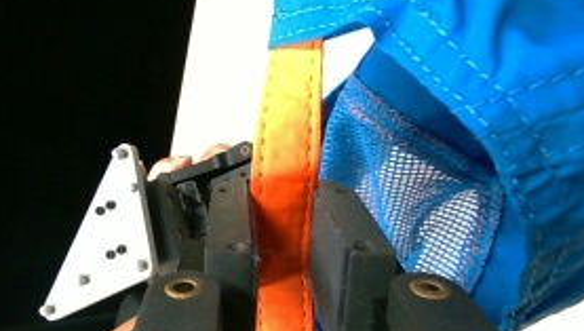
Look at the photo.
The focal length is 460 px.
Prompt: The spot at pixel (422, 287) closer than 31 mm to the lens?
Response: No.

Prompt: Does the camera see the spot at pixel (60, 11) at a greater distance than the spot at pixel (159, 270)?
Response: Yes.

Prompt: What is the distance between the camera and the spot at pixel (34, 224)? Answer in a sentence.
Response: Its depth is about 1182 mm.

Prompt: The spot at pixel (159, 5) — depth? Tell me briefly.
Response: Somewhere near 1161 mm.

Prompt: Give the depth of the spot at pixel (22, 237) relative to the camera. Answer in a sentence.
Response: The depth is 1175 mm.

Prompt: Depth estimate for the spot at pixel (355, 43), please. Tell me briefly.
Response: 371 mm.

